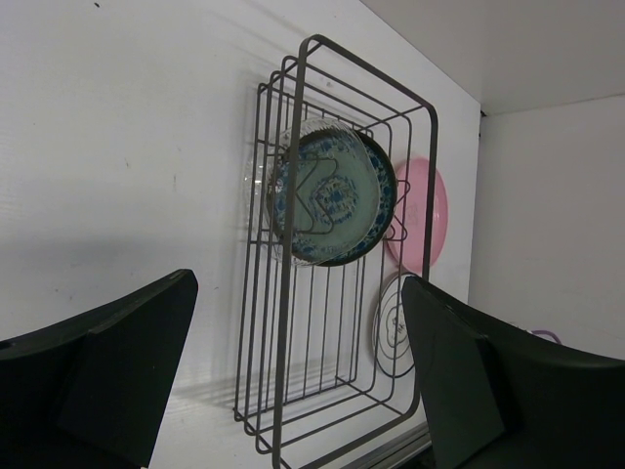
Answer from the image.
which is deeper the point at (285, 285) or the point at (461, 87)
The point at (461, 87).

Find the depth of the point at (456, 448). Answer in cm.
I'd say 9.3 cm.

I need to know: is the point at (356, 306) over 34 cm from the camera?
yes

